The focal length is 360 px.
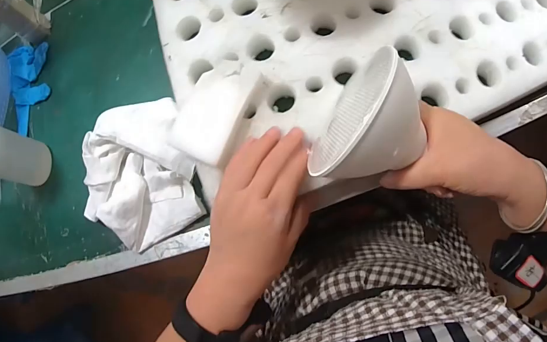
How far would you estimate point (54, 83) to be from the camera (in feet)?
1.474

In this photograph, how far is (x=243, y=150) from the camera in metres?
0.335

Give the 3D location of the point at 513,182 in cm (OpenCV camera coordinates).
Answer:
(18.1, 1.5, 23.2)

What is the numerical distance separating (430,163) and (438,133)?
28 millimetres

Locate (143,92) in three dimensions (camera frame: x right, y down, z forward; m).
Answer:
(-0.162, -0.091, 0.418)

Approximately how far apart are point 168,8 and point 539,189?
0.428 meters

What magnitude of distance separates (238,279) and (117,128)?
0.203m

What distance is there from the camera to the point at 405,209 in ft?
1.667

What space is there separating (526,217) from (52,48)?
630 millimetres

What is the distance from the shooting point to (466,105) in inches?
12.56

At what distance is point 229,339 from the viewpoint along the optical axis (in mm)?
321

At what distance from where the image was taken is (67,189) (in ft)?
1.378

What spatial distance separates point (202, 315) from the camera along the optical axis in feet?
1.008

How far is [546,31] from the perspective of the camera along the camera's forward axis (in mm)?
304

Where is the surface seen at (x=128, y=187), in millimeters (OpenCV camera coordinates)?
(-159, 22, 372)

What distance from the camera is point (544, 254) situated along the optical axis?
25.0 cm
